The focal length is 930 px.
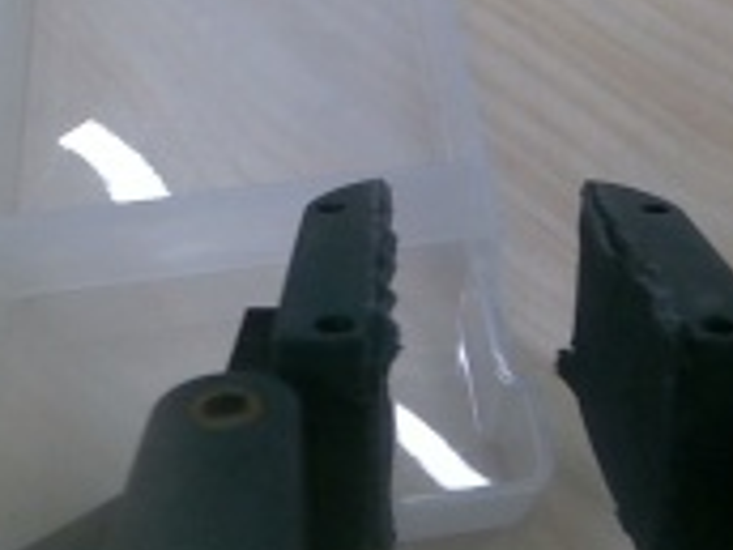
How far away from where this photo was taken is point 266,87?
0.151 meters

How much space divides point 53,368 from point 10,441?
0.011 meters

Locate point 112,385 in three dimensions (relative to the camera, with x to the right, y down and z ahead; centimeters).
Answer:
(-3.5, 1.5, 13.0)

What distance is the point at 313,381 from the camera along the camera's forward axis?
7.4cm

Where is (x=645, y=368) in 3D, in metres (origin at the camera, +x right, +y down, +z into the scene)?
(0.024, 0.008, 0.078)

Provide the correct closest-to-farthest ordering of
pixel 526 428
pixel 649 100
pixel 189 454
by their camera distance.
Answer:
pixel 189 454 → pixel 526 428 → pixel 649 100

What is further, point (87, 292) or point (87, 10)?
point (87, 10)

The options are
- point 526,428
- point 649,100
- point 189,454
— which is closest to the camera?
point 189,454

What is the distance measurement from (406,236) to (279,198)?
0.072 ft

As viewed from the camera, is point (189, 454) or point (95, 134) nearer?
point (189, 454)

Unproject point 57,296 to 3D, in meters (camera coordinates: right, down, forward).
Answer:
(-0.045, 0.003, 0.136)

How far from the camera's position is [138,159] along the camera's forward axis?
0.479 ft

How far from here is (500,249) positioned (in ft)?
0.446

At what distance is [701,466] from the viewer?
0.244 ft

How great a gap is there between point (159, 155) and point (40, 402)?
0.137 ft

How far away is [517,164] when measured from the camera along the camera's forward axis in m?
0.143

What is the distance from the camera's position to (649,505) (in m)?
0.079

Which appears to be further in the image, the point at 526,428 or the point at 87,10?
the point at 87,10

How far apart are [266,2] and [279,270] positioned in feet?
0.179

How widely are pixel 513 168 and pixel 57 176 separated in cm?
7.1

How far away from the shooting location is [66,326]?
0.134m

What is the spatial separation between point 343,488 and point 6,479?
0.192 feet

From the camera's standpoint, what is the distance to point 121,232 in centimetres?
14.0
